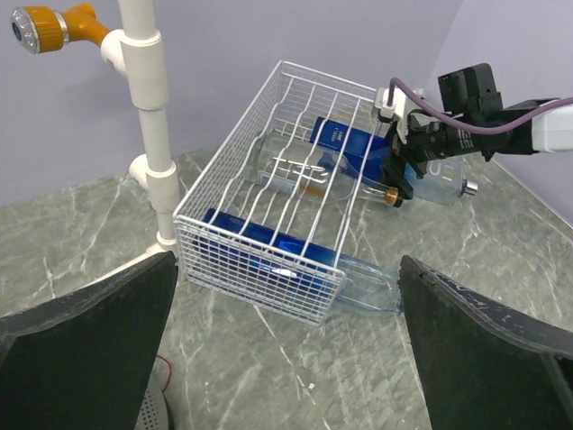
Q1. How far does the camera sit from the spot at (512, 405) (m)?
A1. It's roughly 0.069 m from the lens.

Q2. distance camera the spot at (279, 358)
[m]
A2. Roughly 0.497 m.

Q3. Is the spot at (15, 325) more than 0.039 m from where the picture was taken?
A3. Yes.

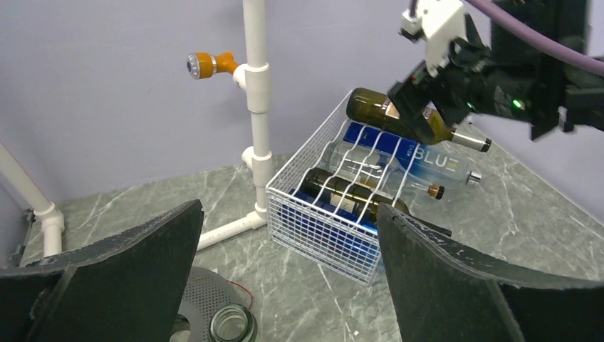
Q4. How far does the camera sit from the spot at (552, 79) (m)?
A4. It's roughly 0.270 m from the lens.

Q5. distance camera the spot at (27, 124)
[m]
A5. Roughly 0.544 m.

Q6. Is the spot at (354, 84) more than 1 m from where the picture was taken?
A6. No.

